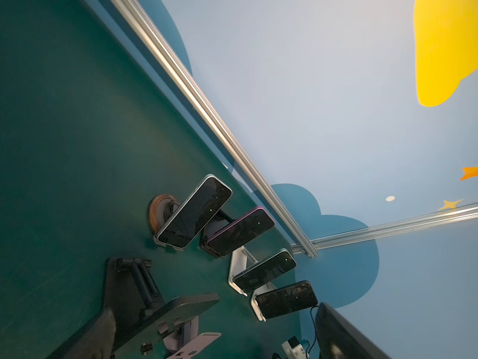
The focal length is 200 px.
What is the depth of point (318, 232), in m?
0.851
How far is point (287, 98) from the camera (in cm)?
48.0
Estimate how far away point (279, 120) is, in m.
0.522
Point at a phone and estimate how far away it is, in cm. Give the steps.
Location: (211, 193)
Edges: (167, 245), (222, 181)
Span in pixels = sqrt((222 - 167)**2 + (245 - 181)**2) = 84 px
True span ~ 14.4 cm
Depth = focal length * true span / span in pixels = 200 * 14.4 / 84 = 34.3 cm
